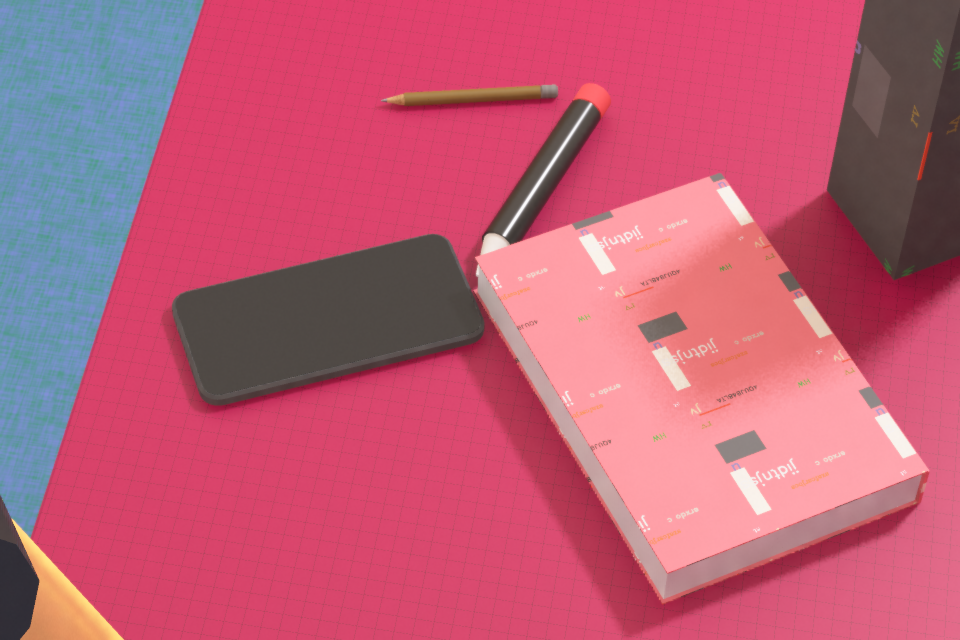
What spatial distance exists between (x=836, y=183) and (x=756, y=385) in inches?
6.22

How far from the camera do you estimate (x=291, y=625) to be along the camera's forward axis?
4.156 feet

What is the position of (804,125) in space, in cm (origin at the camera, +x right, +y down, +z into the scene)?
(17.9, -10.7, 147.9)

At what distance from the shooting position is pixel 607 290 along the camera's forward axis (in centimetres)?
136.5

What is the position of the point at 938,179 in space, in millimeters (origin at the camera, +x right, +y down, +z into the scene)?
(232, -71, 1356)

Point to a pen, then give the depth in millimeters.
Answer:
[474,95], 1476 millimeters

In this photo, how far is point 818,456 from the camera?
1.304 metres

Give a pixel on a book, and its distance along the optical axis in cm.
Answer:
(697,386), 132.8 cm

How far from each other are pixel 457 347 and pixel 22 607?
0.639 metres

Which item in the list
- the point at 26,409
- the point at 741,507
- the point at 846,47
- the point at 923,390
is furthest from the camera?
the point at 26,409

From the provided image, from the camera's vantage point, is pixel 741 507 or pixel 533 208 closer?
pixel 741 507

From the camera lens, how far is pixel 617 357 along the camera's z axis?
1338 mm

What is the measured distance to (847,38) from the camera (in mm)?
1522

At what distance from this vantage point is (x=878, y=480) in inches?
51.03

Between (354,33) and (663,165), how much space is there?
19.5cm

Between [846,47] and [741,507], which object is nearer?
[741,507]

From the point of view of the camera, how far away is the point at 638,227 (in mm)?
1392

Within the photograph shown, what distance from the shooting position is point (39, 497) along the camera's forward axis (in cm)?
213.8

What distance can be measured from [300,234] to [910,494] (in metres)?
0.349
